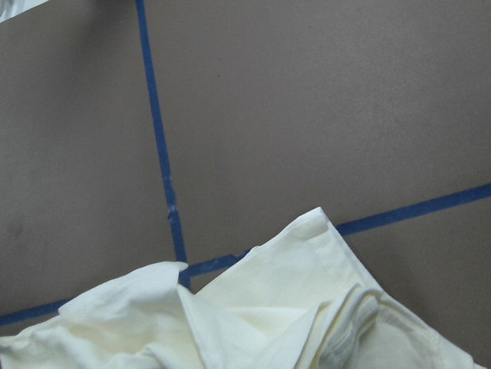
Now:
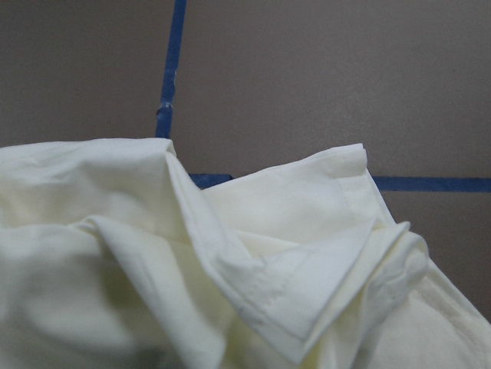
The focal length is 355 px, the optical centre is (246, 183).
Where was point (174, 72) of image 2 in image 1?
[170, 177]
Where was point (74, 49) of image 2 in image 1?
[94, 182]
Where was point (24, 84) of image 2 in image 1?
[73, 224]
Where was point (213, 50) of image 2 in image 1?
[192, 146]
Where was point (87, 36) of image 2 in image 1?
[99, 166]
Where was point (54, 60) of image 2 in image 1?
[85, 196]
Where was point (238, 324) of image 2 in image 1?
out of view
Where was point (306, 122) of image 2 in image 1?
[277, 190]
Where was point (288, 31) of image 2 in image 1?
[244, 105]
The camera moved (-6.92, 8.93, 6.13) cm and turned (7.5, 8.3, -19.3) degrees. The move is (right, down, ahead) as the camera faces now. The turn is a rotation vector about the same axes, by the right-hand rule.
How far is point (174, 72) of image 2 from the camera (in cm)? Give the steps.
Match in image 1: (170, 177)
Lens distortion: small
Without the rotation = (170, 177) rotated by (-7.5, -8.3, 19.3) degrees = (114, 189)
Shift in y = 189 - 72 = 117 px
Pixels from centre = 189 - 183 = 6 px
Depth = (focal length · move down - pixels from centre · move ahead) / shift = (355 · 8.93 - 6 · 6.13) / 117 = (3170.15 - 36.78) / 117 = 3133.37 / 117 = 26.8 cm
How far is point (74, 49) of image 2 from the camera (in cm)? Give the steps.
Match in image 1: (94, 182)
Lens distortion: small
Without the rotation = (94, 182) rotated by (-7.5, -8.3, 19.3) degrees = (32, 166)
Shift in y = 166 - 49 = 117 px
Pixels from centre = 166 - 183 = -17 px
Depth = (focal length · move down - pixels from centre · move ahead) / shift = (355 · 8.93 - (-17) · 6.13) / 117 = (3170.15 - (-104.21)) / 117 = 3274.36 / 117 = 28.0 cm
